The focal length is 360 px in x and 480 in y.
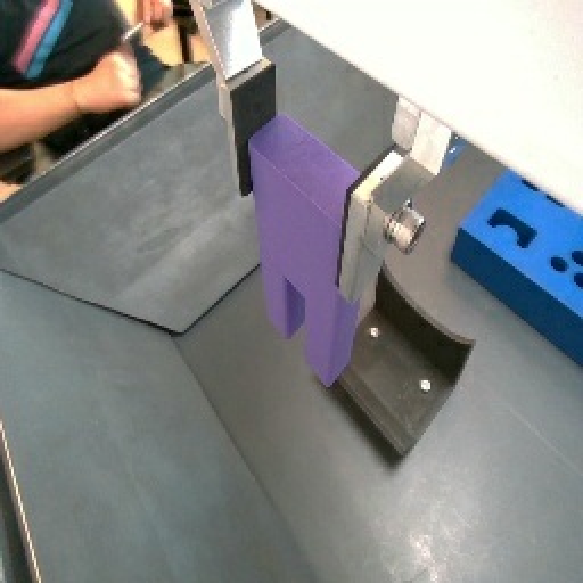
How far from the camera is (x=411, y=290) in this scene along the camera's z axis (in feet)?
1.562

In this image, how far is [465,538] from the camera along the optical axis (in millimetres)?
339

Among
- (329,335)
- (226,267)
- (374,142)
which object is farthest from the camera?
(374,142)

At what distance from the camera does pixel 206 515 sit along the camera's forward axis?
31.8 centimetres

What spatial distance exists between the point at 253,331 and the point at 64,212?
0.848 feet

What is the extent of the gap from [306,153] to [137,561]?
25.9 cm

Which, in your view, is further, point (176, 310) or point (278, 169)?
point (176, 310)

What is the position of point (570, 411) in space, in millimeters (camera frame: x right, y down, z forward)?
(310, 98, 382)

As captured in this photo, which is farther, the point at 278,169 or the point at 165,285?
the point at 165,285

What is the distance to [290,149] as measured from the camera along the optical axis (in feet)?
0.455

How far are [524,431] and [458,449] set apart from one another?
0.239 ft

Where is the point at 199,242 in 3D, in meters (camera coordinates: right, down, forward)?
(-0.118, -0.051, 0.491)

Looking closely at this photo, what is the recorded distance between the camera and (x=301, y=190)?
129 mm

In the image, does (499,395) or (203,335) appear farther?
(203,335)

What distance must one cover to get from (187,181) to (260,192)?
0.367m

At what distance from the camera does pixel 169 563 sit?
0.901ft

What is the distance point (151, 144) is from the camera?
47.1cm

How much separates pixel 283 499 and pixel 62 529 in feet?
0.667

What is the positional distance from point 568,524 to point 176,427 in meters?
0.390

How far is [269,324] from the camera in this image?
0.477m

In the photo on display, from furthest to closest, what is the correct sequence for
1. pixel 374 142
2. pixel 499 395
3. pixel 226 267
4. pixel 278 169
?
pixel 374 142 > pixel 226 267 > pixel 499 395 > pixel 278 169

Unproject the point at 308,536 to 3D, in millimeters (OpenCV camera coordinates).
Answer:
(24, 186, 356)

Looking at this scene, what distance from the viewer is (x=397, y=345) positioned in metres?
0.434
